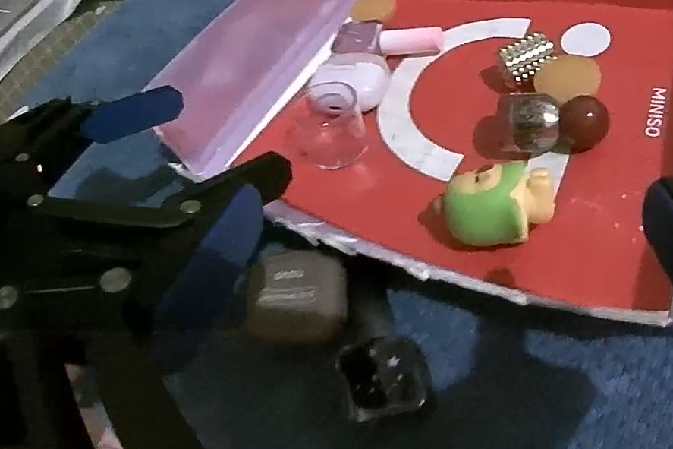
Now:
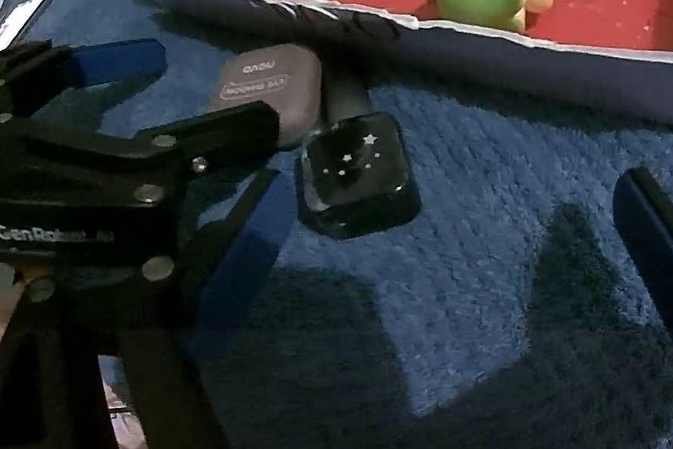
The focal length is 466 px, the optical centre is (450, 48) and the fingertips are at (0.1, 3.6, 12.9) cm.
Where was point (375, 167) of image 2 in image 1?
[400, 385]
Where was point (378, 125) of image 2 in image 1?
[400, 347]
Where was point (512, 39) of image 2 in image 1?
[508, 297]
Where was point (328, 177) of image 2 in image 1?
[360, 394]
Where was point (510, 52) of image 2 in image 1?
[507, 302]
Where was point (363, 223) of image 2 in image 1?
[392, 421]
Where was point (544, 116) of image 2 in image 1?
[543, 323]
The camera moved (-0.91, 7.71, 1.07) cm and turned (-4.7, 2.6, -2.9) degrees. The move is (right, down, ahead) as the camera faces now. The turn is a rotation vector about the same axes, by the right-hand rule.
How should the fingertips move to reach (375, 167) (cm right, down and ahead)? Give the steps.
Same point in image 1: (400, 385)
Lens distortion: too large to triangulate
Estimated depth ~ 13.8 cm
Right of the camera = (x - centre x) * depth / focal length = (375 - 450) * 13.8 / 466 = -2.2 cm
Down from the camera = (y - centre y) * depth / focal length = (167 - 48) * 13.8 / 466 = 3.5 cm
From the fingertips = (right, down, depth) - fingertips = (-2.2, 3.5, 13.8) - (0.1, 3.6, 12.9) = (-2.3, -0.1, 0.9) cm
Is that point where the fingertips would close? maybe
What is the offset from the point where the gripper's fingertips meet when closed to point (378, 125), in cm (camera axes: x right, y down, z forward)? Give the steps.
Same point in image 1: (400, 347)
Lens distortion: too large to triangulate
Estimated depth ~ 15.0 cm
Right of the camera = (x - centre x) * depth / focal length = (378 - 450) * 15.0 / 466 = -2.3 cm
Down from the camera = (y - centre y) * depth / focal length = (125 - 48) * 15.0 / 466 = 2.5 cm
From the fingertips = (right, down, depth) - fingertips = (-2.3, 2.5, 15.0) - (0.1, 3.6, 12.9) = (-2.4, -1.1, 2.1) cm
Is that point where the fingertips would close? no
